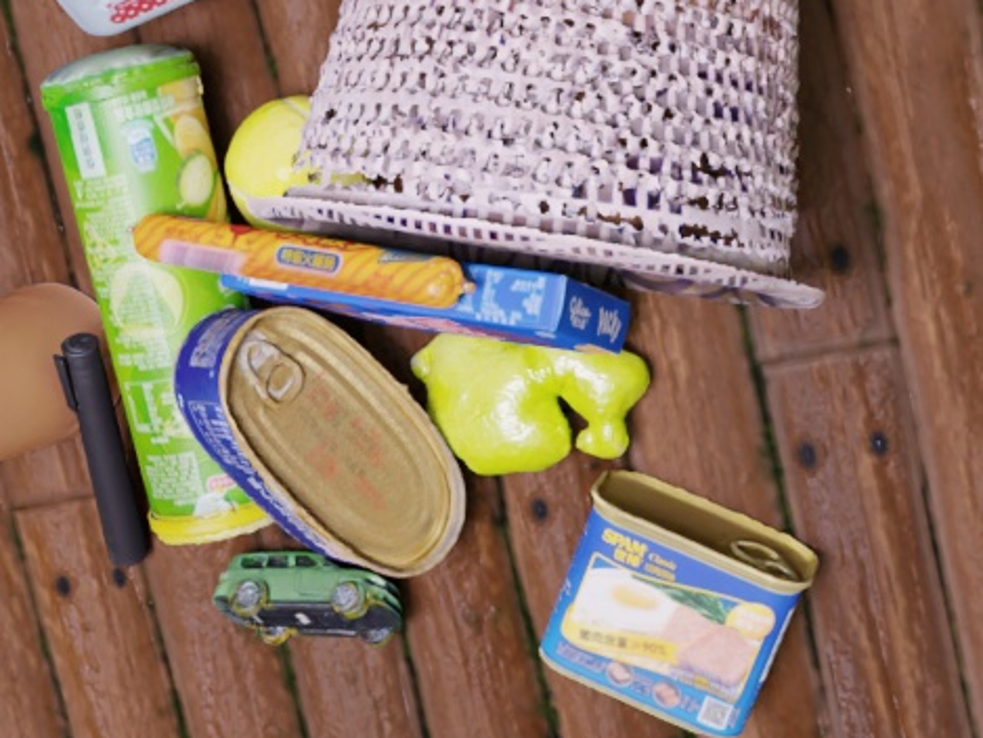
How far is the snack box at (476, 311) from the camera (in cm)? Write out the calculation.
Opposite edges: (224, 278), (630, 327)
True span across the line of sight ≈ 17.5 cm
Apparent span = sqrt((630 - 224)^2 + (327 - 278)^2) = 409 px
Focal length ≈ 1920 px
Depth = focal length * true span / apparent span = 1920 * 17.5 / 409 = 82.2 cm
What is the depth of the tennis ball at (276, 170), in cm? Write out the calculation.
Opposite edges: (273, 99), (311, 231)
True span across the line of sight ≈ 6.1 cm
Apparent span = sqrt((311 - 273)^2 + (231 - 99)^2) = 137 px
Depth = focal length * true span / apparent span = 1920 * 6.1 / 137 = 85.5 cm
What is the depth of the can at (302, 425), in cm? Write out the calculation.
Opposite edges: (201, 320), (448, 554)
True span across the line of sight ≈ 15.0 cm
Apparent span = sqrt((448 - 201)^2 + (554 - 320)^2) = 340 px
Depth = focal length * true span / apparent span = 1920 * 15.0 / 340 = 84.7 cm
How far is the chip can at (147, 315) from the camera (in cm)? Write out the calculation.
Opposite edges: (109, 50), (235, 539)
True span across the line of sight ≈ 22.9 cm
Apparent span = sqrt((235 - 109)^2 + (539 - 50)^2) = 505 px
Depth = focal length * true span / apparent span = 1920 * 22.9 / 505 = 87.1 cm
